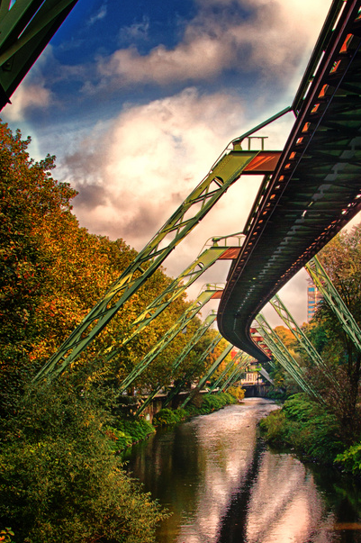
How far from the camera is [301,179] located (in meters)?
13.3

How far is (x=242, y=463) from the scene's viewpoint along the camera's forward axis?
104 ft

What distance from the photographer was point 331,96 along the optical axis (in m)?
9.56

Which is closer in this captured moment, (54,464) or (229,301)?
(54,464)

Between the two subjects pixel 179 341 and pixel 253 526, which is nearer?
pixel 253 526

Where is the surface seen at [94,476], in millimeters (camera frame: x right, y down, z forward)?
(-1725, 4111, 12292)

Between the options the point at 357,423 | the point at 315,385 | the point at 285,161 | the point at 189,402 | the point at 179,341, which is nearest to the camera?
the point at 285,161

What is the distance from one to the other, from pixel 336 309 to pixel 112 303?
1111 centimetres

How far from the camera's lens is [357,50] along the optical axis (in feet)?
27.9

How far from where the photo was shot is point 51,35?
412 cm

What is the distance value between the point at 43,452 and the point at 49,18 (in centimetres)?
1015

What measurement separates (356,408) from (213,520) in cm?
1342

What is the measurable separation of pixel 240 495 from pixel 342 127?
653 inches

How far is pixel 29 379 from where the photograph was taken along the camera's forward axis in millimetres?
14016

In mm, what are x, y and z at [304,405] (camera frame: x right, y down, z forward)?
(8737, 9443, 42889)

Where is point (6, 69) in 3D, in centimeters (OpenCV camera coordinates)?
(-108, -126, 401)

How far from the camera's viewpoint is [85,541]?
12.6 meters

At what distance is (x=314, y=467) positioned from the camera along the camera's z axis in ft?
97.1

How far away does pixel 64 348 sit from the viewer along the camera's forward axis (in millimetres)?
16326

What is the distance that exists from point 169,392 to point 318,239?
43.2 metres

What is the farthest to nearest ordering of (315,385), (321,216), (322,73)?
1. (315,385)
2. (321,216)
3. (322,73)

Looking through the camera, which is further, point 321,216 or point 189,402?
point 189,402

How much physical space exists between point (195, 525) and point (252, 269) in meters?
9.40
